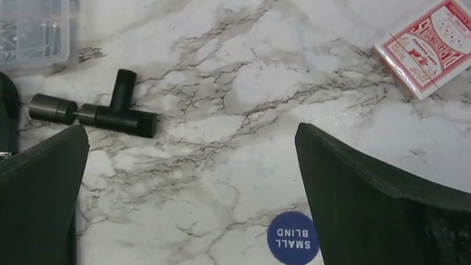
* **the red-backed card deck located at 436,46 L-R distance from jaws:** Right: 0.219 m
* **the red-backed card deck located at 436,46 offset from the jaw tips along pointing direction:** 0.153 m
